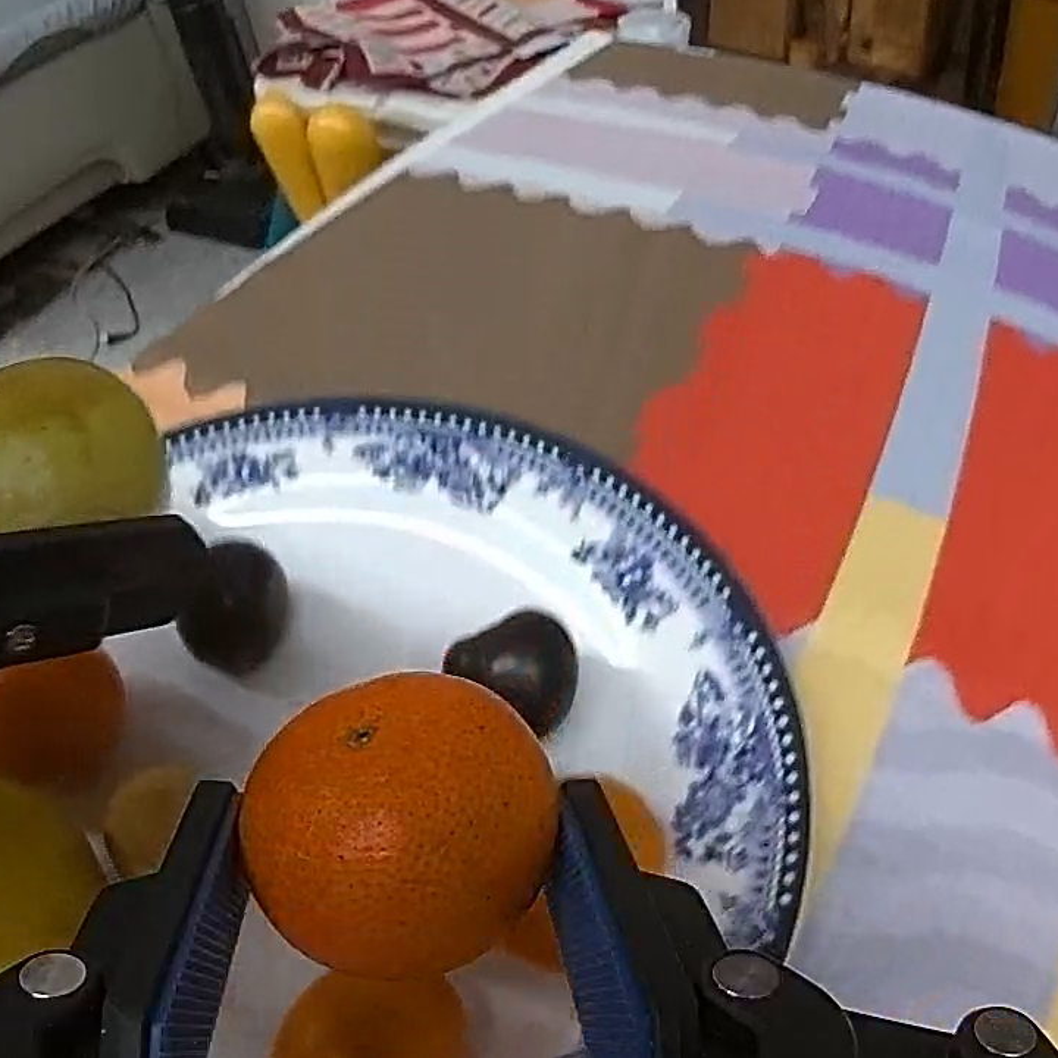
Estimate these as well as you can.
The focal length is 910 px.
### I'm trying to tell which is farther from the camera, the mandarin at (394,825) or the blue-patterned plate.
the blue-patterned plate

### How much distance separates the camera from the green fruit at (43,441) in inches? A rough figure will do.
approximately 5 inches

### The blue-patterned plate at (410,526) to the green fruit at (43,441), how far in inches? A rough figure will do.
approximately 5 inches

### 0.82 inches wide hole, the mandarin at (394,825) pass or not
no

